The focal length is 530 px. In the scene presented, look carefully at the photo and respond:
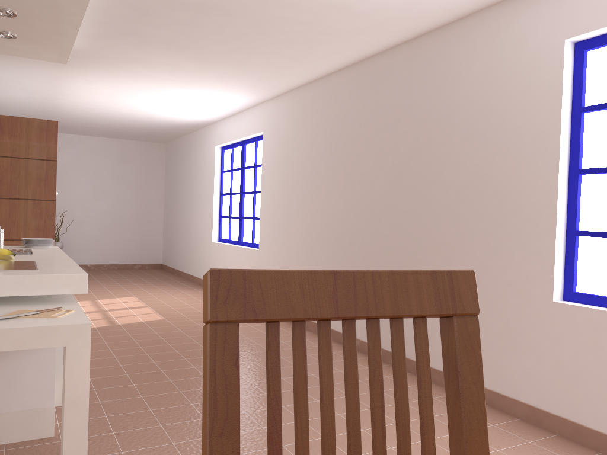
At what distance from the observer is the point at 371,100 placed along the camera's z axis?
4.42 meters

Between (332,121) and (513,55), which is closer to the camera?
(513,55)

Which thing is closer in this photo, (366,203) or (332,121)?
(366,203)

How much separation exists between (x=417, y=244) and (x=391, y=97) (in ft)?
3.97

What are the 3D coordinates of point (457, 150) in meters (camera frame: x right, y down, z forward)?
(1.04, -0.52, 3.54)

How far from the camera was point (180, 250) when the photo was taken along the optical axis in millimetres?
9379

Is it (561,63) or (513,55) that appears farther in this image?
(513,55)

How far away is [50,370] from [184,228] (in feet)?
22.0

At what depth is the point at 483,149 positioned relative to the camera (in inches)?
132

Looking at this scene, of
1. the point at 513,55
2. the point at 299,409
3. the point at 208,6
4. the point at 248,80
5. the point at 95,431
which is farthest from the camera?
the point at 248,80

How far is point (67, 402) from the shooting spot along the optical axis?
7.10 ft

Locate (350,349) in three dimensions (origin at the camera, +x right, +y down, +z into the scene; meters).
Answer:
(0.05, 0.14, 0.60)

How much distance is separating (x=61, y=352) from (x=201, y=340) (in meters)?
1.77

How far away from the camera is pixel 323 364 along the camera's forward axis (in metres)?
0.59

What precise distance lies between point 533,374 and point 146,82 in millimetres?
4625

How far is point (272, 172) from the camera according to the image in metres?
6.08

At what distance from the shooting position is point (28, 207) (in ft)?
17.0

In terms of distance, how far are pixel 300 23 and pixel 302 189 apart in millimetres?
2021

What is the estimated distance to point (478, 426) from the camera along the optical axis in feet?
2.03

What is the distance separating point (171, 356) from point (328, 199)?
200 cm

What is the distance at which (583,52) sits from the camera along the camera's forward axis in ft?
9.39

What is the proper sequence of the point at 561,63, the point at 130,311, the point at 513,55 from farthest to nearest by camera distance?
the point at 130,311 > the point at 513,55 > the point at 561,63

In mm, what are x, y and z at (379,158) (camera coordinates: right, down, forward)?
(623, -565, 4301)
